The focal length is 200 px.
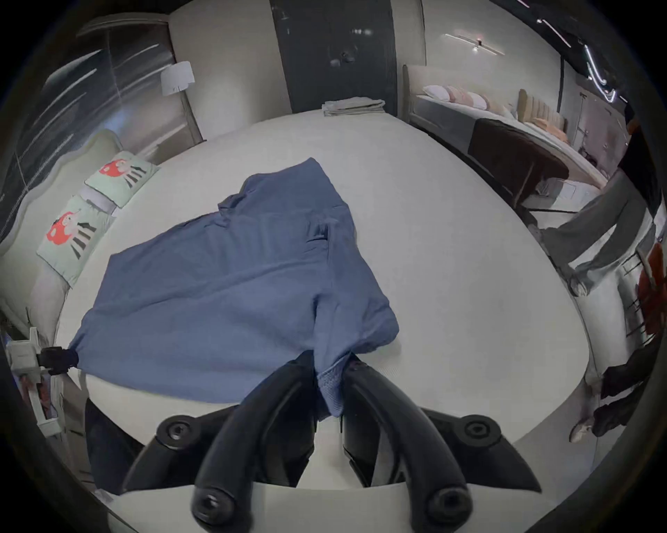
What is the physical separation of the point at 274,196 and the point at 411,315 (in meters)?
0.28

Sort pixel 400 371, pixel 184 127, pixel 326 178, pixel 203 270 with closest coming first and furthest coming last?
1. pixel 400 371
2. pixel 203 270
3. pixel 326 178
4. pixel 184 127

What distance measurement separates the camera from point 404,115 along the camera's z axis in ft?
6.92

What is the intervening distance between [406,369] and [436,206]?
0.816ft

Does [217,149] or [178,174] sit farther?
[217,149]

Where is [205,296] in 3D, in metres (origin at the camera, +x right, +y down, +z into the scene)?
(-0.153, 0.034, 0.203)

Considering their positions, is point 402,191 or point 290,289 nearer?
point 290,289

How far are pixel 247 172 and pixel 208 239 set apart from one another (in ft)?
0.87

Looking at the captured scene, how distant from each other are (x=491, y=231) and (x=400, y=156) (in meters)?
0.28

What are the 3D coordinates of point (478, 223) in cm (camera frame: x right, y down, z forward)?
(22.8, -6.9, 25.2)

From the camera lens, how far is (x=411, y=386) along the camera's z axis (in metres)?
0.15

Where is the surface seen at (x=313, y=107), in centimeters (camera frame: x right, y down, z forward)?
(-27.1, -212.7, 205.6)

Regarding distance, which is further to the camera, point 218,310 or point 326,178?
point 326,178

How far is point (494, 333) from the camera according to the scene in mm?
161

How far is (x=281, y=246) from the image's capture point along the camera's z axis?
0.745ft

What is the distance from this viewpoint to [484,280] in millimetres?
198

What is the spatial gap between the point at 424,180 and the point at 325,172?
19.8cm

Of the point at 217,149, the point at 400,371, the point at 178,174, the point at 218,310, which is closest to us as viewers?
the point at 400,371

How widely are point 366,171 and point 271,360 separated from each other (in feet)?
1.19

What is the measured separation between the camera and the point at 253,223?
256 mm

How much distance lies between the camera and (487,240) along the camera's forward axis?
0.23 m

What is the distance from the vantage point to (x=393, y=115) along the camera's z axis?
2.19 metres

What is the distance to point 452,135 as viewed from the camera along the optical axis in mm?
1347
